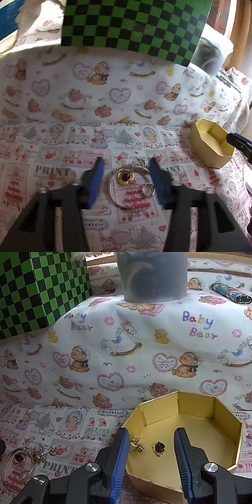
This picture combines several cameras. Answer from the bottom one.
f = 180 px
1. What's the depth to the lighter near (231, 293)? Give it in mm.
In this image, the depth of the lighter near (231, 293) is roughly 162 millimeters.
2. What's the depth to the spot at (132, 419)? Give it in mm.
In this image, the depth of the spot at (132, 419) is roughly 200 millimeters.
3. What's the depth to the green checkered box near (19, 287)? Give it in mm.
In this image, the depth of the green checkered box near (19, 287) is roughly 152 millimeters.
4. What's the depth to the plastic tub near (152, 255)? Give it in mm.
In this image, the depth of the plastic tub near (152, 255) is roughly 148 millimeters.
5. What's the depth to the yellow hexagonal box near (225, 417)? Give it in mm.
In this image, the depth of the yellow hexagonal box near (225, 417) is roughly 172 millimeters.
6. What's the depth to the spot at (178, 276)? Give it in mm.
In this image, the depth of the spot at (178, 276) is roughly 165 millimeters.
